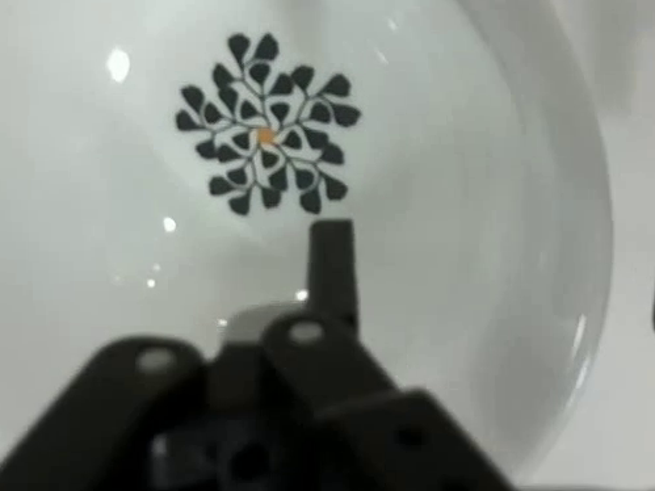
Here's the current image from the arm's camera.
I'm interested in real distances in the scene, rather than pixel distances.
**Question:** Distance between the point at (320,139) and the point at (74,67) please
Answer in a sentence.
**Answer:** Taking depth into account, the point at (320,139) and the point at (74,67) are 55 millimeters apart.

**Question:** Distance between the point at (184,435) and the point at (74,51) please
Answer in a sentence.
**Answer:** The segment joining the point at (184,435) and the point at (74,51) has a length of 109 millimeters.

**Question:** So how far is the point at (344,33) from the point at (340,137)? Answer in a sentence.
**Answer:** Between the point at (344,33) and the point at (340,137), the distance is 24 millimeters.

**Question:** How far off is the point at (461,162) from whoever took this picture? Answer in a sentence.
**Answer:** The camera sees the point at (461,162) at a depth of 199 millimeters.

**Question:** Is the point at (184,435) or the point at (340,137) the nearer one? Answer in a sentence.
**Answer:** Between the point at (184,435) and the point at (340,137), the lens is nearest to the point at (184,435).

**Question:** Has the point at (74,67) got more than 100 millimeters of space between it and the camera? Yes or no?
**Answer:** yes

